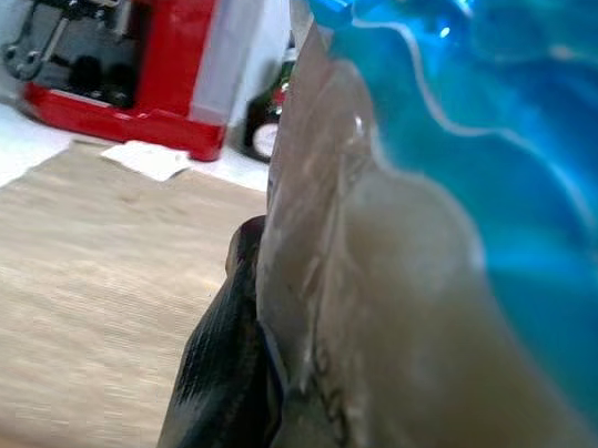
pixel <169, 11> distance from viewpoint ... 50.4 cm
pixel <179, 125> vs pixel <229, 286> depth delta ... 47.5 cm
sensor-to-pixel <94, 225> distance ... 30.0 cm
